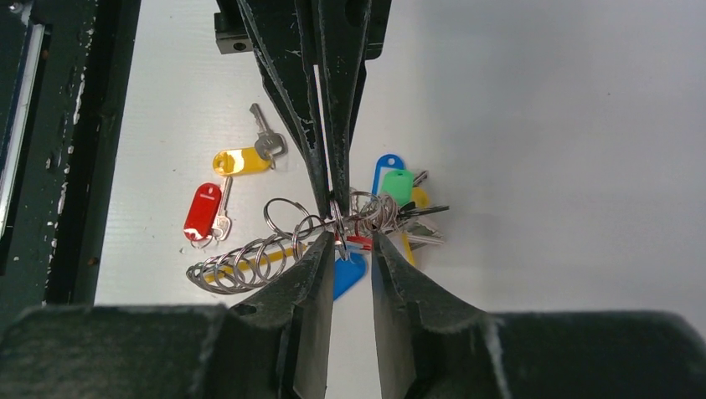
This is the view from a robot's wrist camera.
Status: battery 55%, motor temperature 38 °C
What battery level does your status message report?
55%
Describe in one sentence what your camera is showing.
Black gripper fingers reach over a pale surface where keys with colourful tags and a wire coil are gathered.
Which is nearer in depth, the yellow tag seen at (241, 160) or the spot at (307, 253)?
spot at (307, 253)
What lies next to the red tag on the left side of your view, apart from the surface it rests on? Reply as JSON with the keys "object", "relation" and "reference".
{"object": "silver key", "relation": "next to", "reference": "red tag"}
